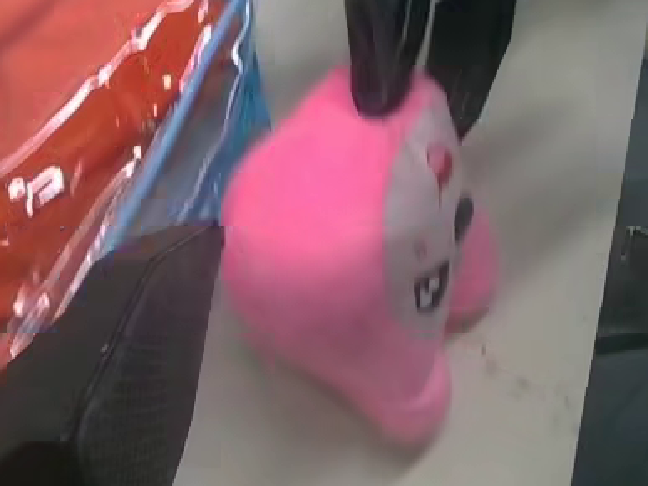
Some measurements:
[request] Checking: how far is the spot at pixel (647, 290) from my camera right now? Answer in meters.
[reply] 0.094
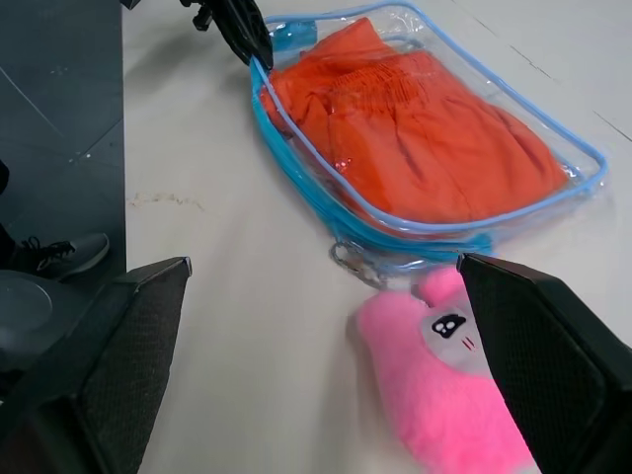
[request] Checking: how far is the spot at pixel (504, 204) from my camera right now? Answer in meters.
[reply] 0.247
